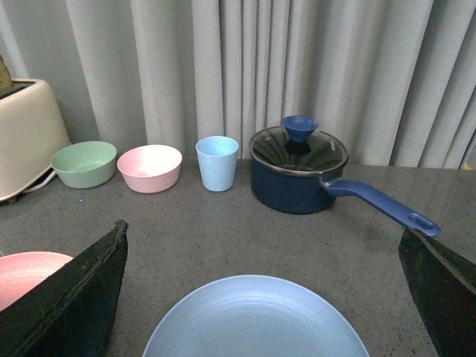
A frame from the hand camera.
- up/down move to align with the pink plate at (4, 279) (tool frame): 254 millimetres down
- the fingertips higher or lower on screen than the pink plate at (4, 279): higher
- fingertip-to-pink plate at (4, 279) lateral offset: 292 millimetres left
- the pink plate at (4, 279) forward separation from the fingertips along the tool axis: 198 millimetres
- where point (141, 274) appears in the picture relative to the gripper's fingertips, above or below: below
